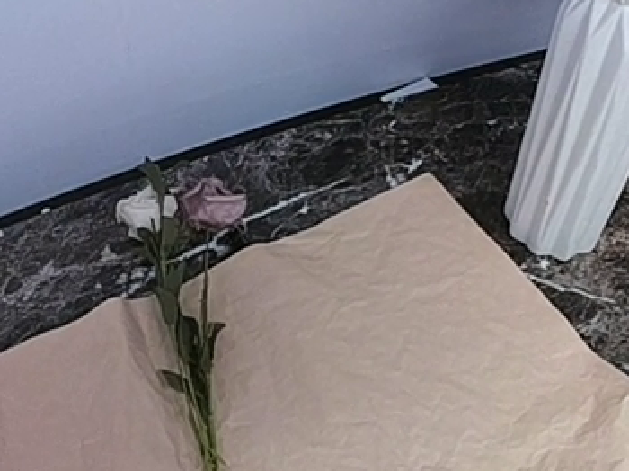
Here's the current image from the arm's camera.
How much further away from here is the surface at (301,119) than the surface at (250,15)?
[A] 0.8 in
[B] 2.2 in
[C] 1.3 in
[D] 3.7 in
[D] 3.7 in
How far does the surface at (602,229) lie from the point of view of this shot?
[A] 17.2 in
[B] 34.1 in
[A] 17.2 in
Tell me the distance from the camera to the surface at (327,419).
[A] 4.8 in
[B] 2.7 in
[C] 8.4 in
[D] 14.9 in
[D] 14.9 in
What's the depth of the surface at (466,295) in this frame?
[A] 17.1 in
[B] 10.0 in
[A] 17.1 in
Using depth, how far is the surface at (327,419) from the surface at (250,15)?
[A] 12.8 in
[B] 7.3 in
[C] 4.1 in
[A] 12.8 in
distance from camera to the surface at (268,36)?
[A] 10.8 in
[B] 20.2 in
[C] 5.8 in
[B] 20.2 in
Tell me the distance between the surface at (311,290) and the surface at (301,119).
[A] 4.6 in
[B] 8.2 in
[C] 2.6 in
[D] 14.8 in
[B] 8.2 in
